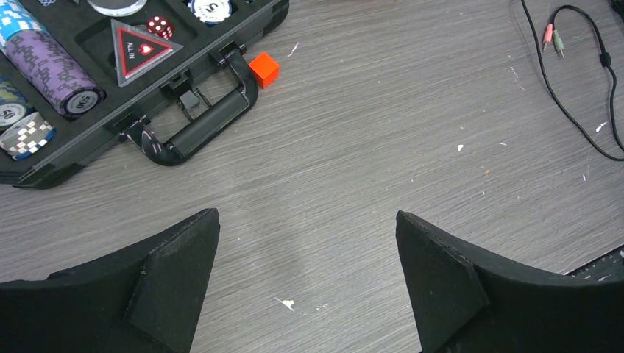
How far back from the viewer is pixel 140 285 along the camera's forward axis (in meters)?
0.08

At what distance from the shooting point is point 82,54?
0.29 meters

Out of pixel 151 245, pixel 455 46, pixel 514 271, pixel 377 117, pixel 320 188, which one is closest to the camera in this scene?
pixel 514 271

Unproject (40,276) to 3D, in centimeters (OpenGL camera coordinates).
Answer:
(-25.1, -9.0, -29.1)

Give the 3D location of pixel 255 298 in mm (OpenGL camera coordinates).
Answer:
(-57, -121, -320)

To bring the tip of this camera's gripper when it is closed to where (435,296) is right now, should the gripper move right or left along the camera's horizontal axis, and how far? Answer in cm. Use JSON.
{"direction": "right", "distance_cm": 4.3}

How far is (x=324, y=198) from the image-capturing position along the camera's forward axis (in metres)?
0.35

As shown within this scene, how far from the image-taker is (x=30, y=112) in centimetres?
27.6

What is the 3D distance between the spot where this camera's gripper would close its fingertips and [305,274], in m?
0.20

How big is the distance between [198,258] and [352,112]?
29.9 centimetres

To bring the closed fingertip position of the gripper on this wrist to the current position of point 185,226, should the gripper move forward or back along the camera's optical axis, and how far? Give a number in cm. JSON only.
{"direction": "back", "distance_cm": 3.2}

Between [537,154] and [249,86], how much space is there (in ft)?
1.25

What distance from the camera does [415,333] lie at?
0.34 metres

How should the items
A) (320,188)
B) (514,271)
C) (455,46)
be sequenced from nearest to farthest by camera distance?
1. (514,271)
2. (320,188)
3. (455,46)

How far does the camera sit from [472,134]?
40.9 cm

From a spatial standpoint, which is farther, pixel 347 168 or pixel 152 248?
pixel 347 168

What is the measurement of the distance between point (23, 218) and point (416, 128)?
428 millimetres

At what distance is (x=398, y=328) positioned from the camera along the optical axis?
338 millimetres

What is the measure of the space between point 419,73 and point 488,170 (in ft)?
0.50

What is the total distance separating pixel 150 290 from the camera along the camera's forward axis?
8.7cm

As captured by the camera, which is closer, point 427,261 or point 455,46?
point 427,261

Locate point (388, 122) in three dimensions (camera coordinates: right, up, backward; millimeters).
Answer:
(95, 69, -390)

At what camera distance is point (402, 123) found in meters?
0.39

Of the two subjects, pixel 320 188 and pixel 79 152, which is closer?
pixel 79 152

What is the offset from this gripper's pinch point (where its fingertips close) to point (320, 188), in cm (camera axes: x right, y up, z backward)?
(1.2, 0.6, -20.7)

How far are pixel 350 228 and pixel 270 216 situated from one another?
0.293ft

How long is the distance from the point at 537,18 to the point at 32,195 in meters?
0.69
